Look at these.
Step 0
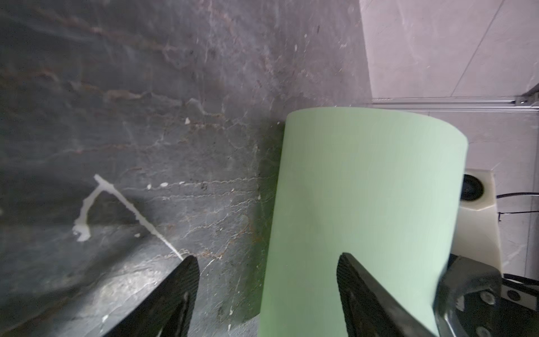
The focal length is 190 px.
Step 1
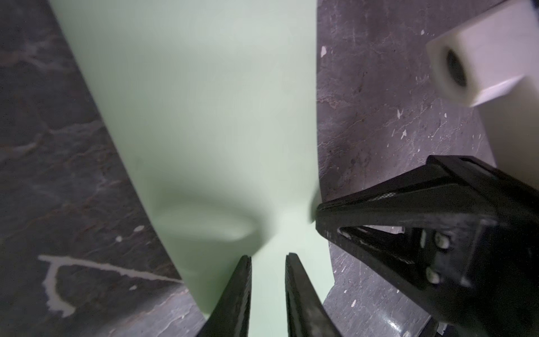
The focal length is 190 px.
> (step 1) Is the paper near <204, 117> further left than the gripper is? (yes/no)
Yes.
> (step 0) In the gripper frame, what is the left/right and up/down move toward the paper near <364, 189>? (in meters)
Needs 0.054 meters right and 0.027 meters up to point at the paper near <364, 189>.
